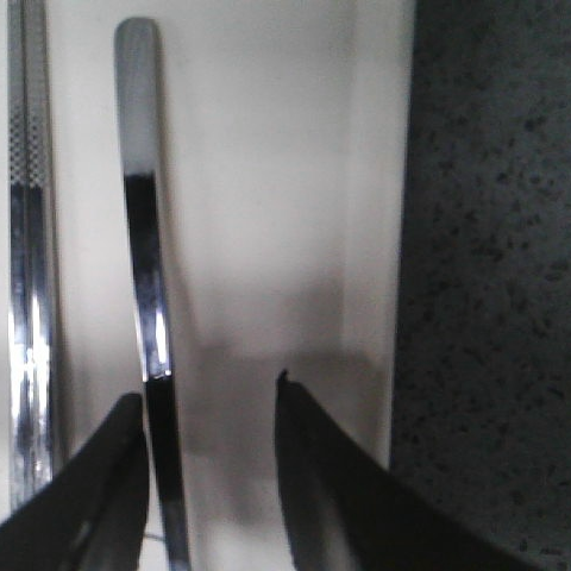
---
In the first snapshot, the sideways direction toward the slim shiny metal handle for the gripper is left.
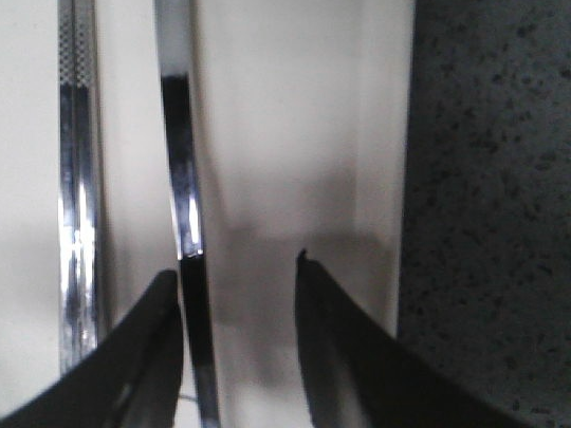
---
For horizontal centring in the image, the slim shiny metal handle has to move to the right.
